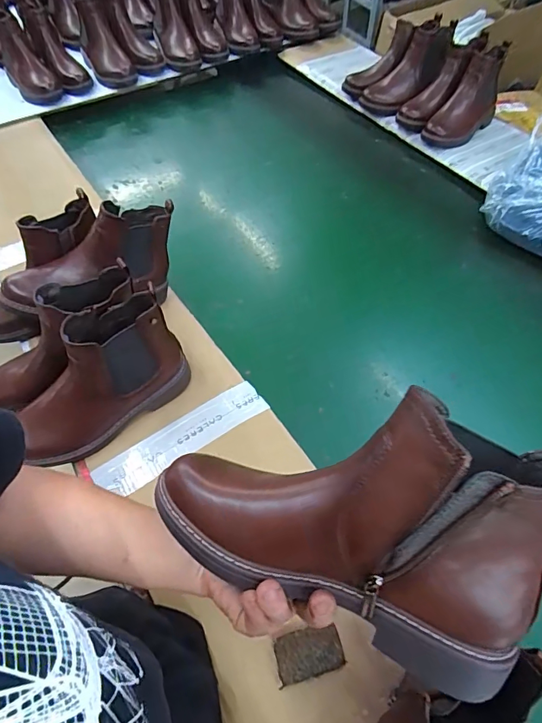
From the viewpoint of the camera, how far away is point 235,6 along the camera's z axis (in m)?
1.180

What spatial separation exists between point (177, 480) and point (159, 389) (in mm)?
292

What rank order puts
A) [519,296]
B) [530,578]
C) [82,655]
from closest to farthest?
[82,655]
[530,578]
[519,296]

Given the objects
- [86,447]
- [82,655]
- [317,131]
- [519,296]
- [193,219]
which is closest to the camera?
[82,655]

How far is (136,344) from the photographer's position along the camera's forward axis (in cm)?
53.4

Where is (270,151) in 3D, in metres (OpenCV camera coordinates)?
(-0.001, -0.507, 1.040)

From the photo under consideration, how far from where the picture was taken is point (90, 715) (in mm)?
188

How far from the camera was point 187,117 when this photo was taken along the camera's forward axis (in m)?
1.149

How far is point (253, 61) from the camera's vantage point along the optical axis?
127.9 cm

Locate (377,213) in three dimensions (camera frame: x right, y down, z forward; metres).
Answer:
(0.228, -0.317, 0.924)

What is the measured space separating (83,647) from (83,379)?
0.375m

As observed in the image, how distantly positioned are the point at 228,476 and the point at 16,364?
460mm

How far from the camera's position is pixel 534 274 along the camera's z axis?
0.833m

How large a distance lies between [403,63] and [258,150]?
424 millimetres

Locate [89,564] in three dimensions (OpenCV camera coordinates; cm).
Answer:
(-14.6, 16.3, 34.5)

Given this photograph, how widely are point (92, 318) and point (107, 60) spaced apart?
0.926 meters

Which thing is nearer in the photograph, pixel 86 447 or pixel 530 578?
pixel 530 578

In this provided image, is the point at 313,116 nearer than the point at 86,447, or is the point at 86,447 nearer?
the point at 86,447

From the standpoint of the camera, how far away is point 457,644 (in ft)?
0.868

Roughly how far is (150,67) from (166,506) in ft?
4.128

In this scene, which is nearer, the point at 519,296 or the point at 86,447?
the point at 86,447

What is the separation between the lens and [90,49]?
1.168 m

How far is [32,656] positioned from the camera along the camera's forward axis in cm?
18.5
